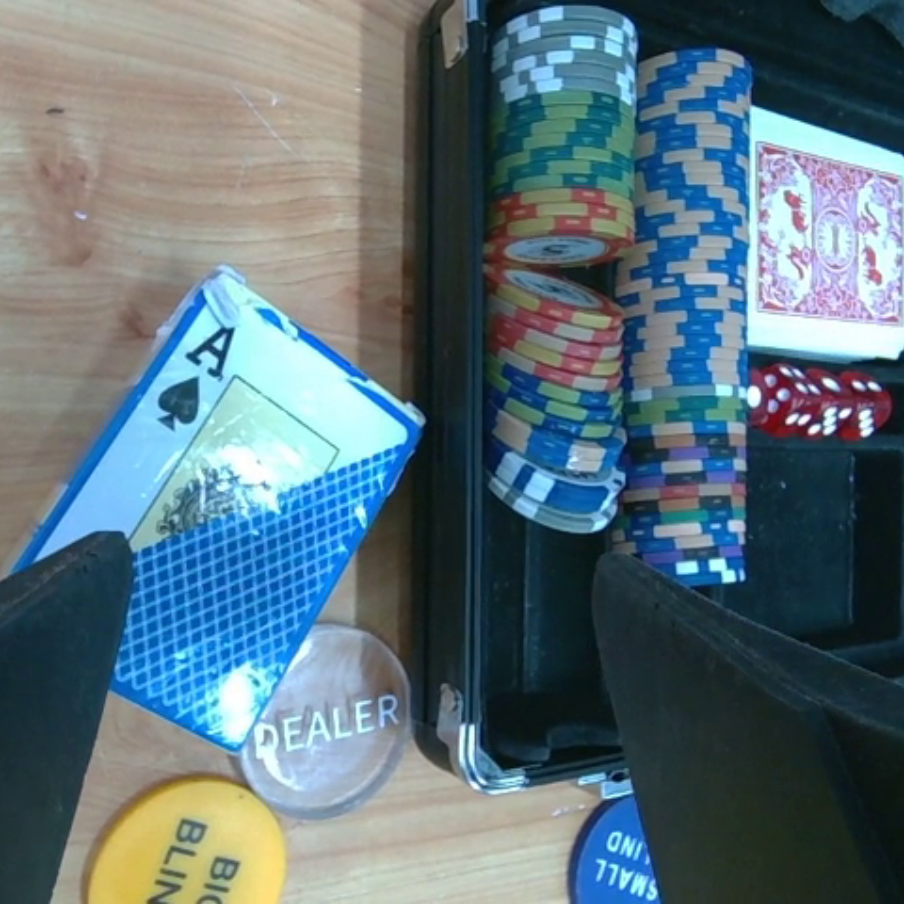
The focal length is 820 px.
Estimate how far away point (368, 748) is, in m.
0.218
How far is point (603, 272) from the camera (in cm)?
22.9
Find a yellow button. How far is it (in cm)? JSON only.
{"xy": [191, 848], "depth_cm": 19.7}
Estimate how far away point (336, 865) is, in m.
0.218
